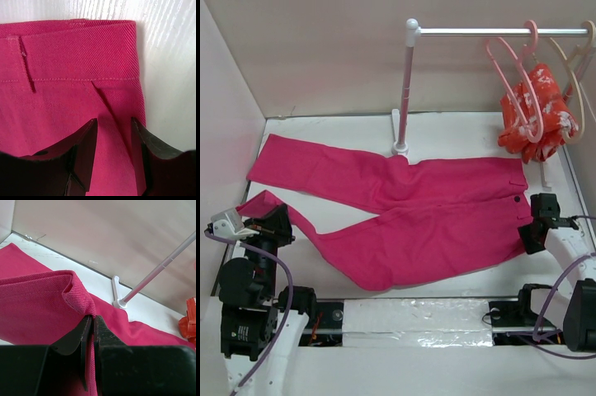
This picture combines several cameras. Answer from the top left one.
The gap between the jaw tips and the cloth at (x=114, y=123) is about 12 mm.
